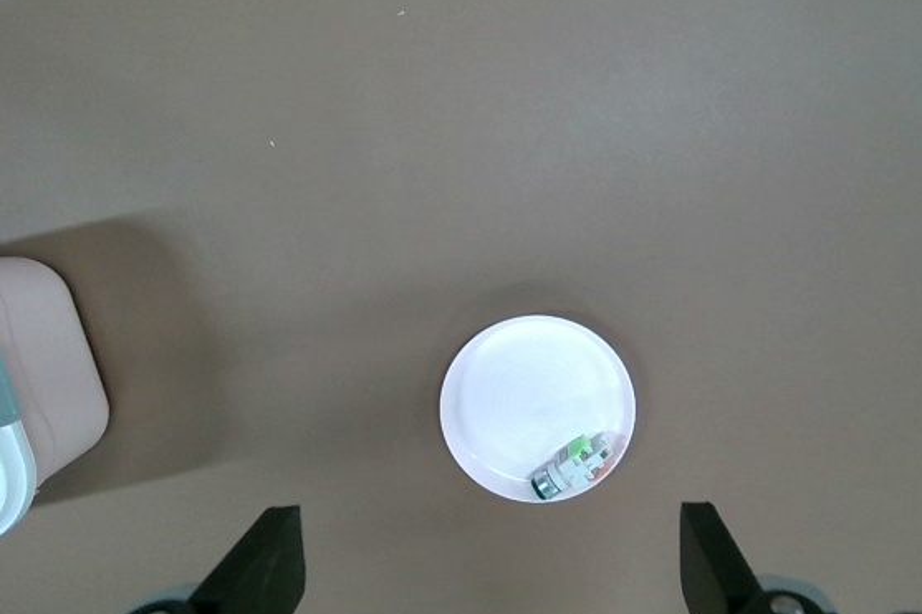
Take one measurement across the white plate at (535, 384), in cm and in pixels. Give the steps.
Physical size ≈ 18.3 cm
Opposite edges: (441, 408), (634, 408)
Size in pixels = 634 - 441 = 193 px
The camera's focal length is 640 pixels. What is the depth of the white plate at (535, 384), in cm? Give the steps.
Depth = focal length * physical size / size in pixels = 640 * 18.3 / 193 = 60.7 cm
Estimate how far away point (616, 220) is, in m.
0.59
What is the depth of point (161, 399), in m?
0.63
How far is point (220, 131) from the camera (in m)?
0.59
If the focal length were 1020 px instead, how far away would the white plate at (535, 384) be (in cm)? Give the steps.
Depth = focal length * physical size / size in pixels = 1020 * 18.3 / 193 = 96.7 cm
